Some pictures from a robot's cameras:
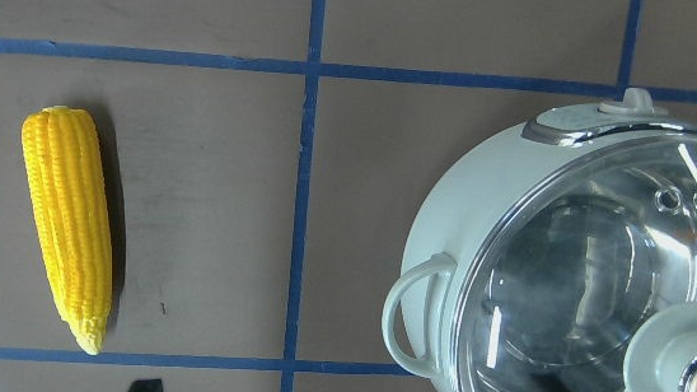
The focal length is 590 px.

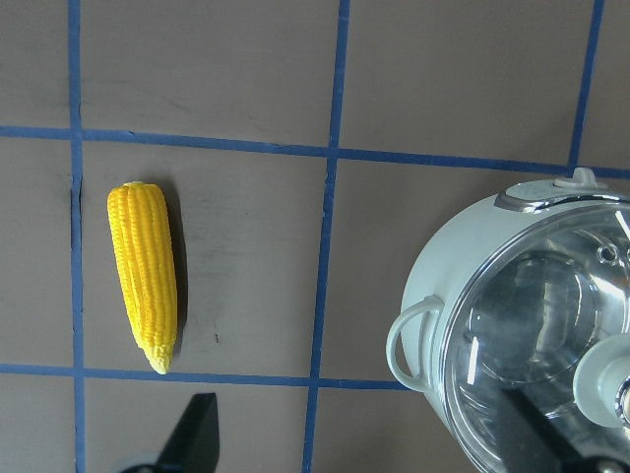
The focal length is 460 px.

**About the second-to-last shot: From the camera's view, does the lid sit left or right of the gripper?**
right

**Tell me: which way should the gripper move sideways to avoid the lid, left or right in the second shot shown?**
left

